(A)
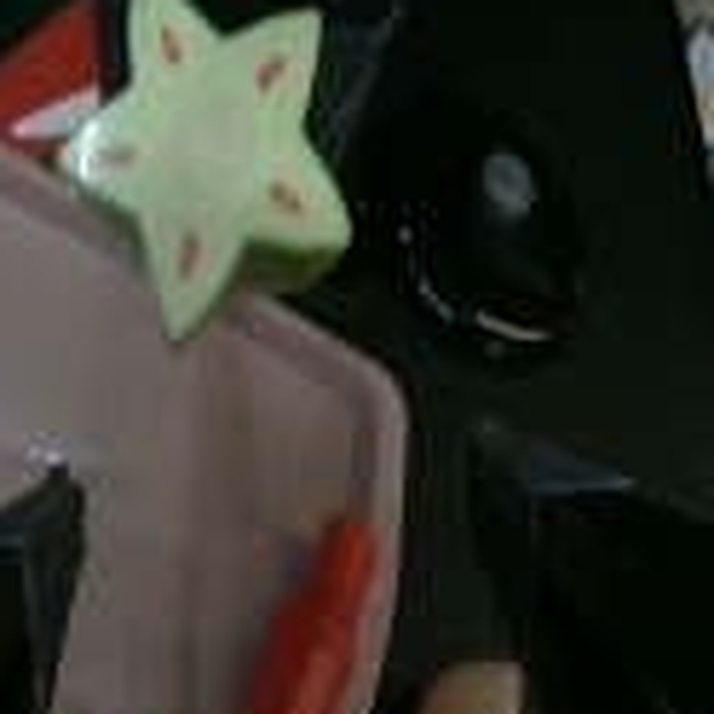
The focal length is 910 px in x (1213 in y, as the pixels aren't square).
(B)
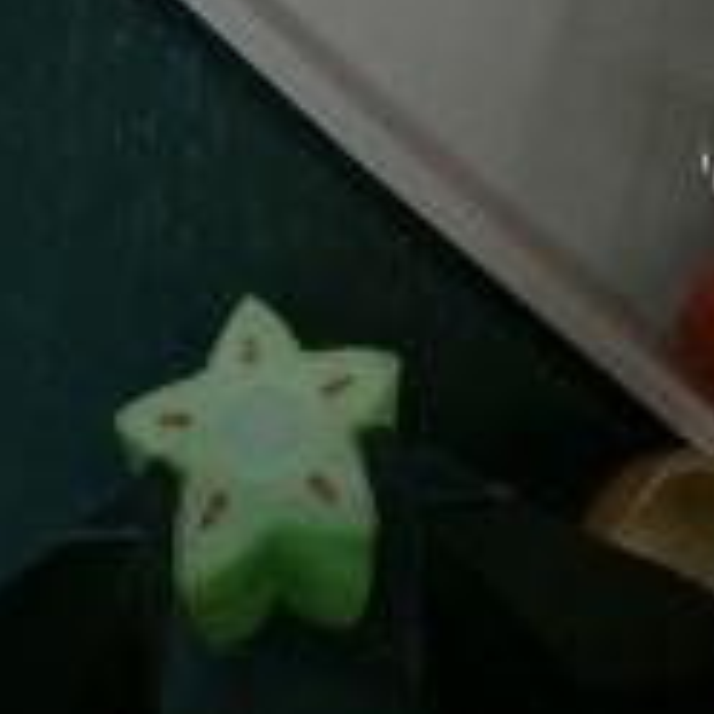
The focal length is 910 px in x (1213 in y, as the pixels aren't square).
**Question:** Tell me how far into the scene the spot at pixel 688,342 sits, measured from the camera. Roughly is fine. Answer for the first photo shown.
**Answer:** As far as I can tell, the spot at pixel 688,342 is 44 cm from the camera.

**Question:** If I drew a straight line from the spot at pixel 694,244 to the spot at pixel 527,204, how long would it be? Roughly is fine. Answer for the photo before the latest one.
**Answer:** Taking depth into account, the spot at pixel 694,244 and the spot at pixel 527,204 are 12 cm apart.

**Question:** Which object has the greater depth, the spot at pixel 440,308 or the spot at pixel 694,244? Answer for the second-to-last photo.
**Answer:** Comparing the spot at pixel 694,244 and the spot at pixel 440,308, the more distant object is the spot at pixel 694,244.

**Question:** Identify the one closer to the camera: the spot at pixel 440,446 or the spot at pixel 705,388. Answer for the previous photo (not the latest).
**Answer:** The spot at pixel 440,446 and the spot at pixel 705,388 differ in depth, and the closer of them is the spot at pixel 440,446.

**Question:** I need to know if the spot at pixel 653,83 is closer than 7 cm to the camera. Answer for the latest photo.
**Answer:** No.

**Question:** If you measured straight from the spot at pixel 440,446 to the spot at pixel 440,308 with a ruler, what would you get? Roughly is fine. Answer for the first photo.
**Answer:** The spot at pixel 440,308 lies at a distance from the spot at pixel 440,446 of about 4 cm.

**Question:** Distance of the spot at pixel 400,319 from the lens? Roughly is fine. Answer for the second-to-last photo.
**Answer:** From the lens, the spot at pixel 400,319 is about 38 cm away.

